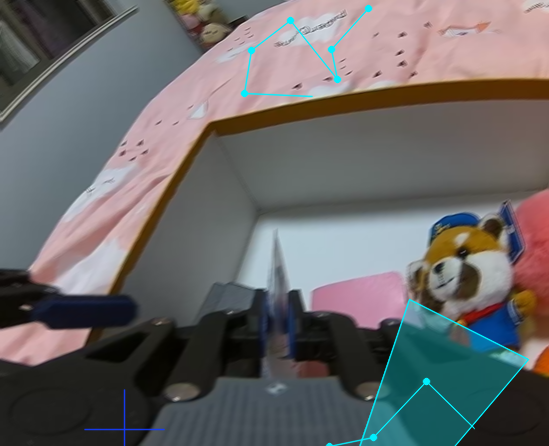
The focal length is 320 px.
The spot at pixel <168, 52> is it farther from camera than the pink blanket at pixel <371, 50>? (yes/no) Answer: yes
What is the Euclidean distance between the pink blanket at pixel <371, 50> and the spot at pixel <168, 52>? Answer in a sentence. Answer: The distance separating the pink blanket at pixel <371, 50> and the spot at pixel <168, 52> is roughly 70.6 inches.
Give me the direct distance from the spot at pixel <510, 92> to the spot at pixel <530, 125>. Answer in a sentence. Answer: The distance of the spot at pixel <510, 92> from the spot at pixel <530, 125> is about 1.3 inches.
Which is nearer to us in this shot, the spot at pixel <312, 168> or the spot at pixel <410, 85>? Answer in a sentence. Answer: From the camera's viewpoint, the closer of the spot at pixel <312, 168> and the spot at pixel <410, 85> is the spot at pixel <410, 85>.
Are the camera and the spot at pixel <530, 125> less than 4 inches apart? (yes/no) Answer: no
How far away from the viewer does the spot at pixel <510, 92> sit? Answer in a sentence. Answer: From the viewpoint of this photo, the spot at pixel <510, 92> is 6.7 inches away.
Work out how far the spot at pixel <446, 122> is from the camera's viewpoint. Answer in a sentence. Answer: The camera depth at the spot at pixel <446, 122> is 8.1 inches.
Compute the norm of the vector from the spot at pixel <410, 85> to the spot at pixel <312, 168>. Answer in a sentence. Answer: The distance separating the spot at pixel <410, 85> and the spot at pixel <312, 168> is roughly 4.5 inches.
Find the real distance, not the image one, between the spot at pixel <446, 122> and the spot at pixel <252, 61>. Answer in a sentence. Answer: Taking depth into account, the spot at pixel <446, 122> and the spot at pixel <252, 61> are 21.0 inches apart.
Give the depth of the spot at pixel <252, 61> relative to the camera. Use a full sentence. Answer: The distance between the camera and the spot at pixel <252, 61> comes out to 24.8 inches.
